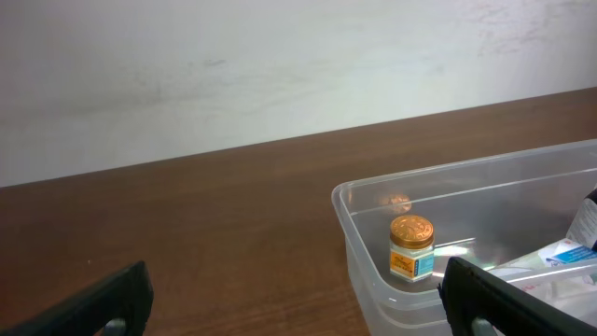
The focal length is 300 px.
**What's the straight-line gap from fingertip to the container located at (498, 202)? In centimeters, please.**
30.4 centimeters

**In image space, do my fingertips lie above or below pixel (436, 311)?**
Above

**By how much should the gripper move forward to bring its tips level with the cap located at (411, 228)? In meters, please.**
0.159 meters

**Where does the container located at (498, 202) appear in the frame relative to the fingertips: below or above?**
Above

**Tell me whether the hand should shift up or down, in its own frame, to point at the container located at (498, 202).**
Down

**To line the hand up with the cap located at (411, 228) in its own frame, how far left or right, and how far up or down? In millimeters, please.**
Right 105 millimeters, down 102 millimeters

